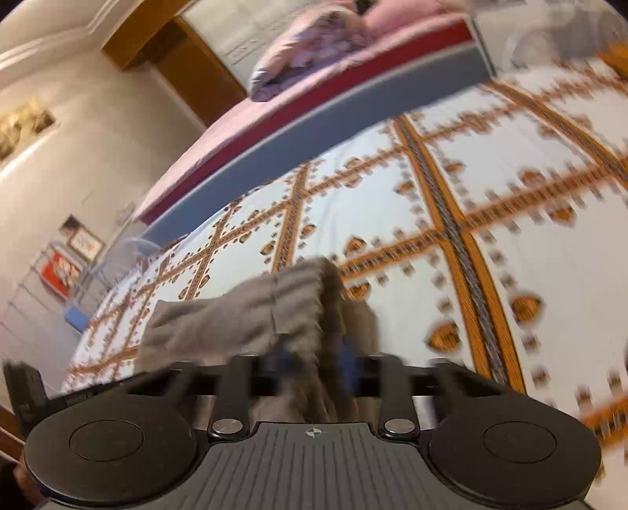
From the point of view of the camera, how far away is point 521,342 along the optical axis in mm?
150

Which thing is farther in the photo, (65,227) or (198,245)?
(65,227)

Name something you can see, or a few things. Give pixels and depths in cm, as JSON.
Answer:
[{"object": "pants", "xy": [235, 318], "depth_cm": 23.3}]

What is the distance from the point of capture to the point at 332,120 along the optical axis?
3.099ft

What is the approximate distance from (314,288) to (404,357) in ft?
0.274

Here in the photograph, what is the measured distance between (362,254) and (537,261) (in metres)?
0.168

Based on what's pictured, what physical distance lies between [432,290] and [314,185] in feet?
0.971

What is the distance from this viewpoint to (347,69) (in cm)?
85.3

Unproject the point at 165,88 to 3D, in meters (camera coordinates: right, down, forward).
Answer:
(-2.352, -2.873, 3.509)

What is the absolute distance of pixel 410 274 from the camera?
24.0 centimetres

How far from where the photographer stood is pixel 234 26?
8.557 feet

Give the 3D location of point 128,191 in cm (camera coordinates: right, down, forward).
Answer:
(-204.2, -87.6, 265.5)

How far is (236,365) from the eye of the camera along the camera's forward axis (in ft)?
0.289

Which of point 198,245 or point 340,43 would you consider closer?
point 198,245

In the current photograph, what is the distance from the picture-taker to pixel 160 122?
3.309m

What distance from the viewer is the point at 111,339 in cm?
59.5

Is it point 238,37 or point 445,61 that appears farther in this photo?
point 238,37

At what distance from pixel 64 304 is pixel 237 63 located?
3.391 m
